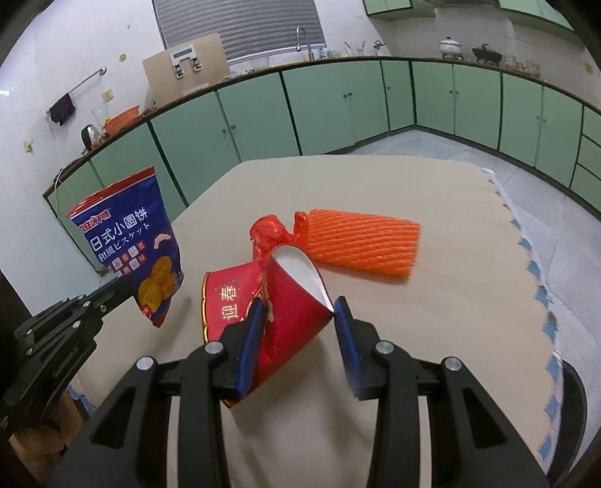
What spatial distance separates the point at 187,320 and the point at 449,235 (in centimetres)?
30.6

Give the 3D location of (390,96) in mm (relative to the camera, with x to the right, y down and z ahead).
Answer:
(793, -1314, 1663)

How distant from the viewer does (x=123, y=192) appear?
14.8 cm

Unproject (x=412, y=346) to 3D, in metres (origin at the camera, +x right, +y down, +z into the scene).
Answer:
(0.088, 0.080, 0.156)

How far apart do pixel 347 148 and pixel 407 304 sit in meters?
1.828

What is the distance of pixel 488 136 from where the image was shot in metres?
1.319

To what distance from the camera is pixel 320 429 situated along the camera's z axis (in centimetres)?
12.5

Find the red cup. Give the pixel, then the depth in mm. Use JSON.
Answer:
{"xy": [276, 302], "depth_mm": 113}

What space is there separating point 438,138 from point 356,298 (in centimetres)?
220.3

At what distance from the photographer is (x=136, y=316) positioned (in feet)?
0.782

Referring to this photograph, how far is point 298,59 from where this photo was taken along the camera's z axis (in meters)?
1.538

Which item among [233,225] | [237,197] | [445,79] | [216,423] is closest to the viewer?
[216,423]

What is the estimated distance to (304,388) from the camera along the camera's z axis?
0.152 metres

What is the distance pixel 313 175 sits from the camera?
404mm

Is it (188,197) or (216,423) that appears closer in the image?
(216,423)

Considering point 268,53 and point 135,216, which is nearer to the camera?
point 135,216

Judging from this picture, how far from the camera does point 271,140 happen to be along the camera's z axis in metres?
1.462

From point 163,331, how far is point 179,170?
4.350 feet
